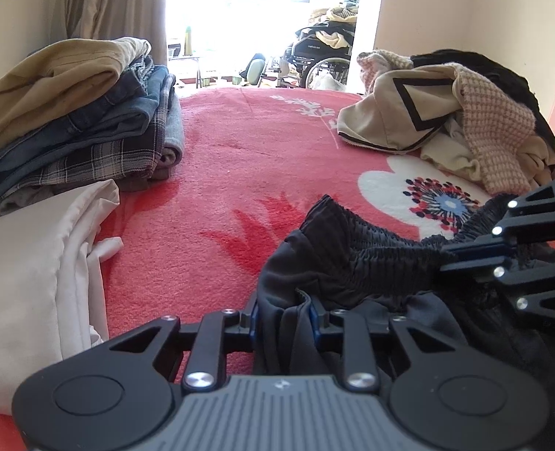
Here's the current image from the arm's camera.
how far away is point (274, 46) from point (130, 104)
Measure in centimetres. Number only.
289.1
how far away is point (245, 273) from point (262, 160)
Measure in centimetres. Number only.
17.3
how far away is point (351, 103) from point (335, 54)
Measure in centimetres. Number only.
157.9
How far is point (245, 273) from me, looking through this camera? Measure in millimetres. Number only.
182
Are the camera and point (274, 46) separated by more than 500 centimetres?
No
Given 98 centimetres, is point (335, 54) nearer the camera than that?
No
